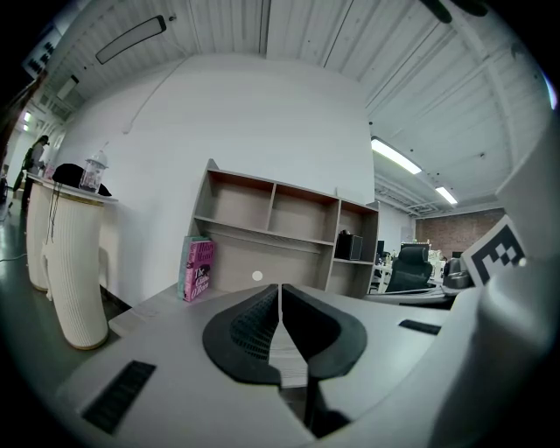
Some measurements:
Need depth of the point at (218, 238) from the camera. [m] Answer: 0.614
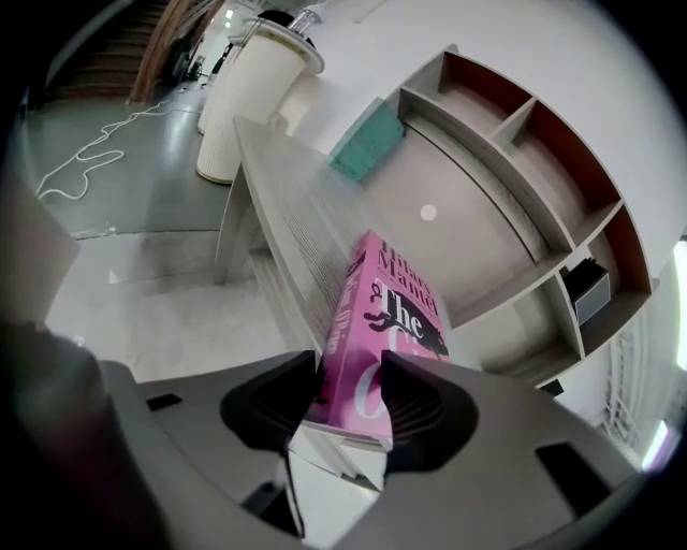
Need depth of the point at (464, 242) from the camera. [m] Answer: 0.405
